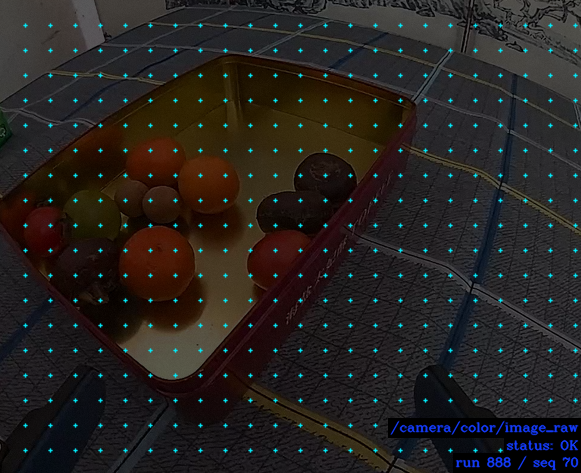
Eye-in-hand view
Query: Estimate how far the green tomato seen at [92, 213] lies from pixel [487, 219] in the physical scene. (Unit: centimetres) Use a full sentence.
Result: distance from pixel [487, 219] to the green tomato seen at [92, 213] is roughly 25.0 centimeters
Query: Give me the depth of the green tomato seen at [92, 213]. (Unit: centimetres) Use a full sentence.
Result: The scene depth at the green tomato seen at [92, 213] is 18.8 centimeters.
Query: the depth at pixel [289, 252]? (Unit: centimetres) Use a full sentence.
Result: The estimated depth of pixel [289, 252] from the camera is 17.2 centimeters.
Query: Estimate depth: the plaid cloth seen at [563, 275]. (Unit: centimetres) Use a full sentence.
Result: From the look of it, the plaid cloth seen at [563, 275] is 19.8 centimeters from the camera.
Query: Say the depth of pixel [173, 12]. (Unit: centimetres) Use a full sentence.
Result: Pixel [173, 12] appears at a camera distance of 62.1 centimeters.
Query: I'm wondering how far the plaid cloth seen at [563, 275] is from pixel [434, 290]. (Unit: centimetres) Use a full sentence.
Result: The vector from pixel [434, 290] to the plaid cloth seen at [563, 275] has a length of 10.7 centimeters.
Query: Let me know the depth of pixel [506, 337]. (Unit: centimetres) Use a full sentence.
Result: The z-distance from the camera to pixel [506, 337] is 17.0 centimeters.
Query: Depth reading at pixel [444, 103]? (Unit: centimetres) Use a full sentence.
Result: The picture puts pixel [444, 103] at a depth of 34.0 centimeters.
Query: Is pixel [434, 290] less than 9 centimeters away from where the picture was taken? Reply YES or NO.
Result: NO
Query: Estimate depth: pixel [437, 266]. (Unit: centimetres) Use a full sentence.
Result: Along the camera's viewing axis, pixel [437, 266] is 19.9 centimeters out.
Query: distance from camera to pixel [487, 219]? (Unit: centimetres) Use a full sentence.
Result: The distance between the lens and pixel [487, 219] is 22.7 centimeters.
